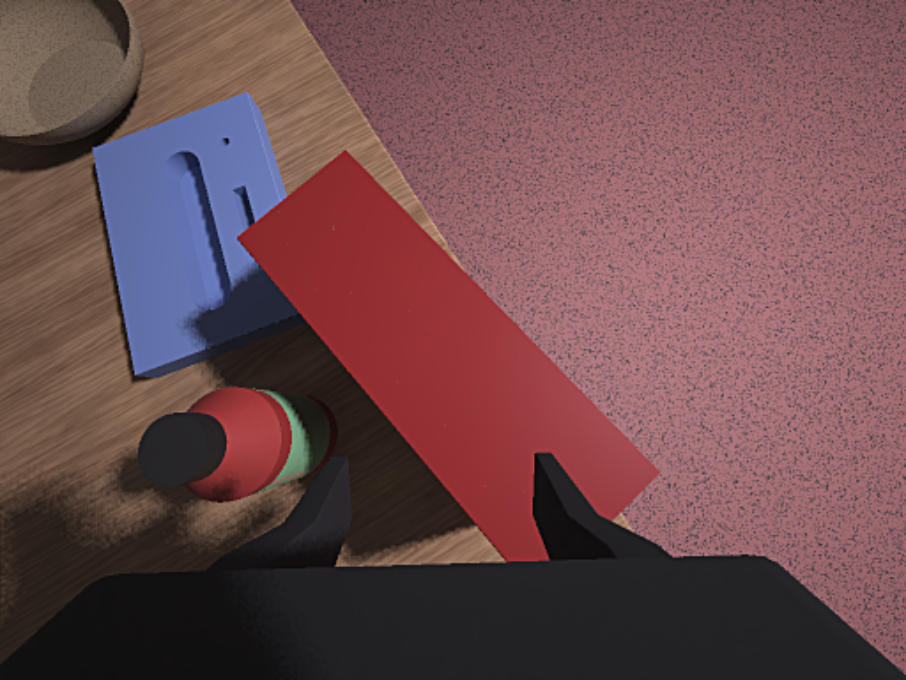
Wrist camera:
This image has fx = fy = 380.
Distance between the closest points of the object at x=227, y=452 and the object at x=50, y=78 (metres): 0.266 metres
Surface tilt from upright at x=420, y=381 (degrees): 90 deg
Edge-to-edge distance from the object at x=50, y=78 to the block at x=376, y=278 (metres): 0.236 metres
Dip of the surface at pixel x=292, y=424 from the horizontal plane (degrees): 90 deg
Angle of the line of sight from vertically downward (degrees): 12 deg
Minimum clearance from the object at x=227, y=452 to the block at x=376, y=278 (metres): 0.047 metres
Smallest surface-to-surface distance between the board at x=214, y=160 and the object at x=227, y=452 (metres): 0.049 metres
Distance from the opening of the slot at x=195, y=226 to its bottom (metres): 0.018 metres
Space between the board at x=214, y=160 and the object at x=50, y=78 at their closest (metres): 0.011 metres
